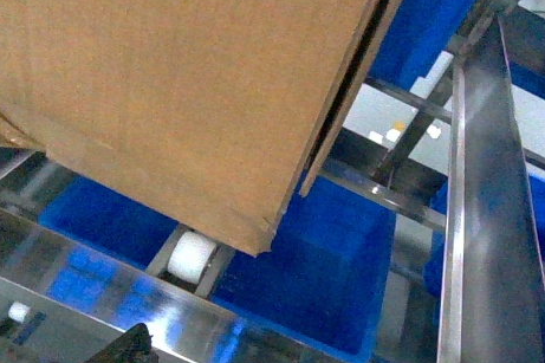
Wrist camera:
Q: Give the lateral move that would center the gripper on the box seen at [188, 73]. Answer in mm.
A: left by 68
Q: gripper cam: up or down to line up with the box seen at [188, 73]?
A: up
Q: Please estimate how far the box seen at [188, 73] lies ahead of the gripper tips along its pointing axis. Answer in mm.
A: 155
